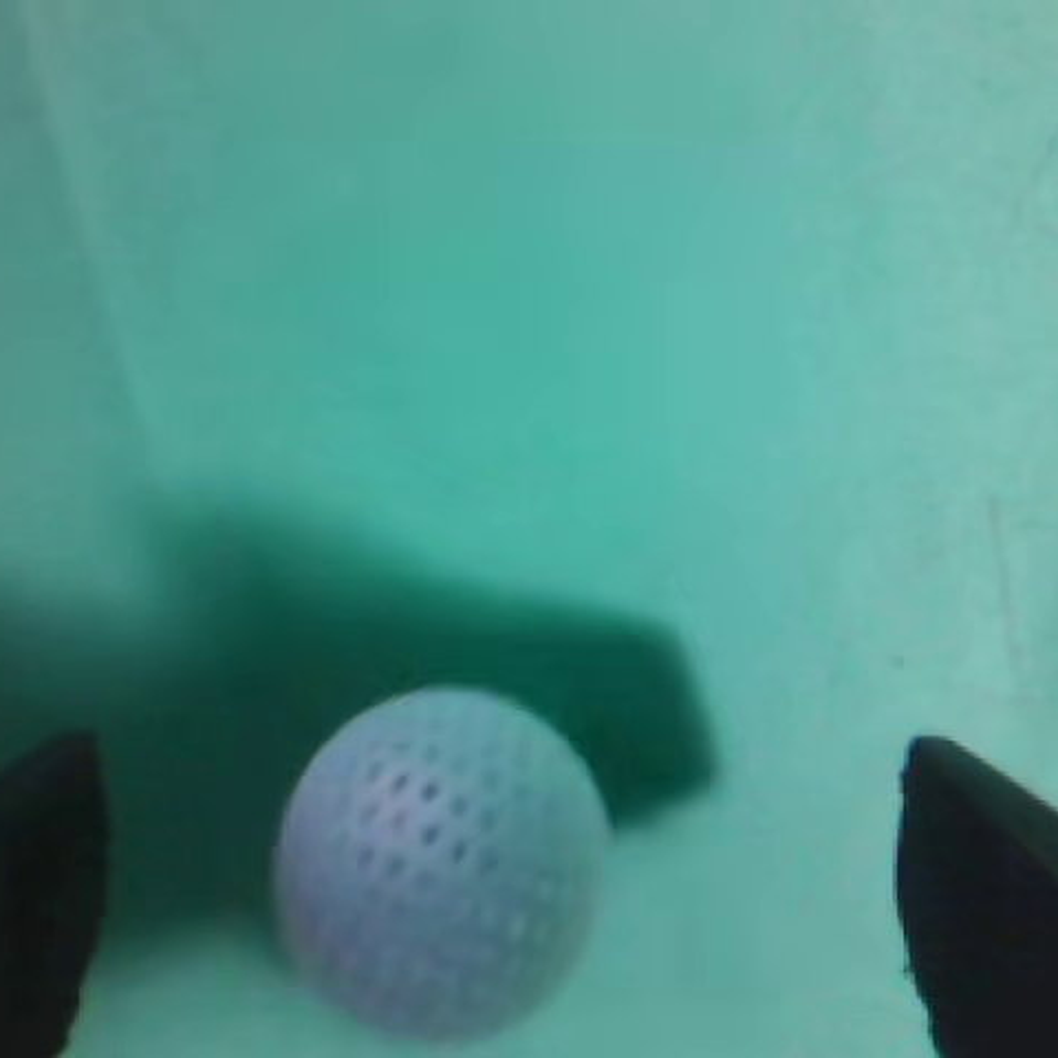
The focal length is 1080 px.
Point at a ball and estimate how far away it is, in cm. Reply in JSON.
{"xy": [444, 862], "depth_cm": 11.6}
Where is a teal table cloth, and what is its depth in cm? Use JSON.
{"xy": [675, 331], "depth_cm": 15.4}
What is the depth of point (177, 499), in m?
0.156
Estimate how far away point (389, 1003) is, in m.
0.116
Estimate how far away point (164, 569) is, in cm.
15.6
